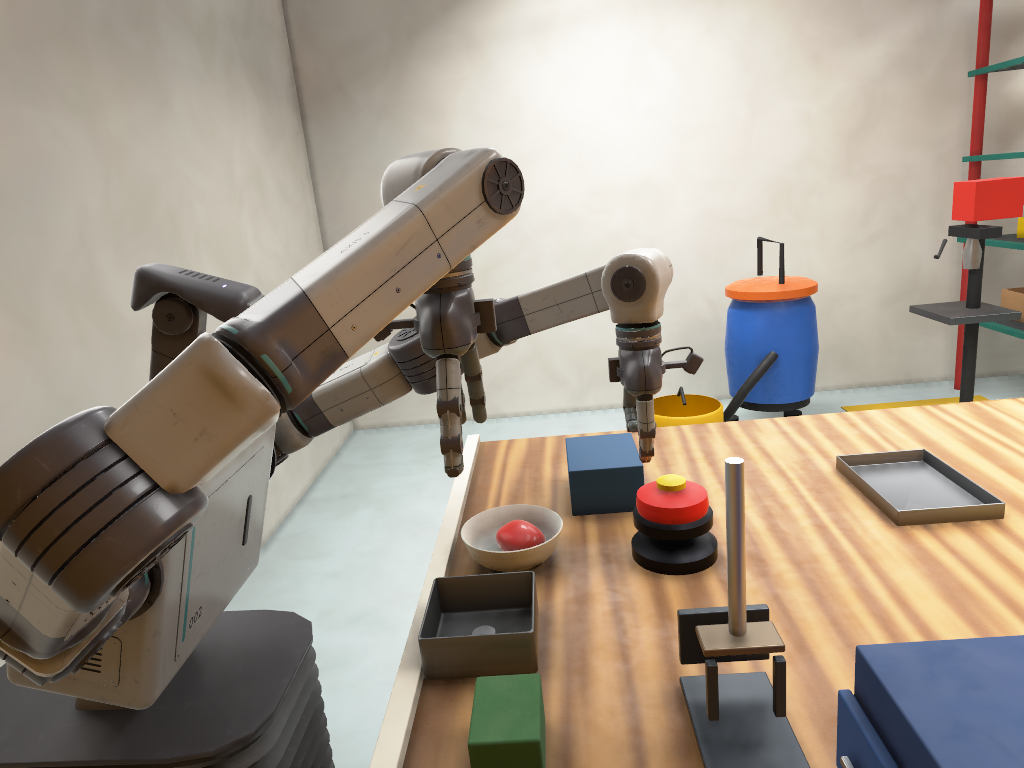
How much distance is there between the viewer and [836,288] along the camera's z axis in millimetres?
4325

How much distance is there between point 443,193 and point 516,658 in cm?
51.2

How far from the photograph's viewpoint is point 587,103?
409.8cm

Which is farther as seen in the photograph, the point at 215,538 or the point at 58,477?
the point at 215,538

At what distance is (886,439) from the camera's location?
1.326 m

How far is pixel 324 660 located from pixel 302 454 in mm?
1602

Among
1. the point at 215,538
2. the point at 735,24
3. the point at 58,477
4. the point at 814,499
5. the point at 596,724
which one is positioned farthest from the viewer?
the point at 735,24

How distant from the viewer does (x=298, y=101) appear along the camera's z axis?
4157mm

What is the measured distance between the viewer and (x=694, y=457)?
1.336 m

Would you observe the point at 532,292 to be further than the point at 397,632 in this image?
No

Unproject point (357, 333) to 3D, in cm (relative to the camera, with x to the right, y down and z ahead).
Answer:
(-11.1, -3.6, 50.3)

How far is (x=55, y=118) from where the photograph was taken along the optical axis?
2035 millimetres

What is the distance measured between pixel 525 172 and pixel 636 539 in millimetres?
3544

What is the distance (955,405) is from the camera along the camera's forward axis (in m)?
1.464

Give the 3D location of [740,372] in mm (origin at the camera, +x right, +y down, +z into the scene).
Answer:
(1208, -61, 3699)

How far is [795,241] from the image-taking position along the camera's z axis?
13.976ft

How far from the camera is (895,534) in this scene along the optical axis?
99.2cm

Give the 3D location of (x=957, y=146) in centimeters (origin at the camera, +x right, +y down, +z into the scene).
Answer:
(260.0, -138.6, 408.2)

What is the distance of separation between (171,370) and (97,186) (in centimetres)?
215.8

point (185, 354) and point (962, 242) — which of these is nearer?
point (185, 354)

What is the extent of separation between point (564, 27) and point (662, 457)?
3426 mm

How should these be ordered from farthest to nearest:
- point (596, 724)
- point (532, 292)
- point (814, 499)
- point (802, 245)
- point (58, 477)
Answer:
1. point (802, 245)
2. point (814, 499)
3. point (532, 292)
4. point (596, 724)
5. point (58, 477)

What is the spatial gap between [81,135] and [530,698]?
2.261 m
